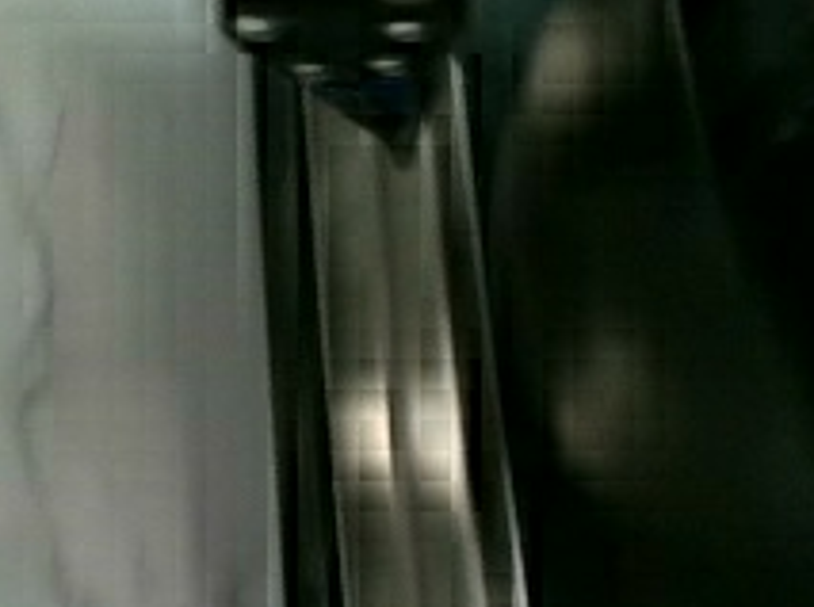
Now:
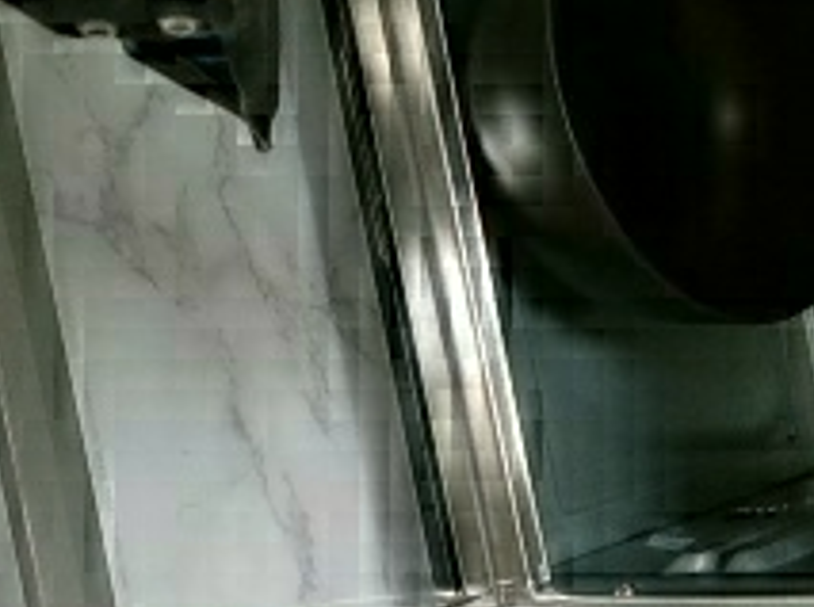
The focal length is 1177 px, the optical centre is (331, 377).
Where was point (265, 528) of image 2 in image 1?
out of view
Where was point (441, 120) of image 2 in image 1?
[453, 316]
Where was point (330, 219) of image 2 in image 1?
[240, 496]
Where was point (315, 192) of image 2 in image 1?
[217, 444]
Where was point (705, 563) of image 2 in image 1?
out of view
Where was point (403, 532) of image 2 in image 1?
out of view
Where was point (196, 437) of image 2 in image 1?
out of view
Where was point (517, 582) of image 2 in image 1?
out of view
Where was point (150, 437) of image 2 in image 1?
out of view
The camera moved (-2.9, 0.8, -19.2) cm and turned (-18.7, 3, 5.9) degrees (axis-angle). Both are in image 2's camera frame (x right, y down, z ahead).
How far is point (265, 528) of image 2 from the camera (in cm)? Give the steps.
Same point in image 1: out of view, so can't triangulate
Depth by eye ≈ 37.5 cm
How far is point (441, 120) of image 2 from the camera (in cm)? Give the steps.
Same point in image 1: (453, 316)
Lens distortion: small
Without the rotation = (453, 316) rotated by (18.7, -3, -5.9) degrees = (369, -99)
Shift in y = -99 − 120 = -219 px
Pixels from centre = -99 − 377 = -476 px
Depth = (focal length × move down − pixels from centre × move ahead) / shift = (1177 × 0.8 − (-476) × (-19.2)) / (-219) = (941.6 − 9139.2) / (-219) = -8197.6 / (-219) = 37.4 cm
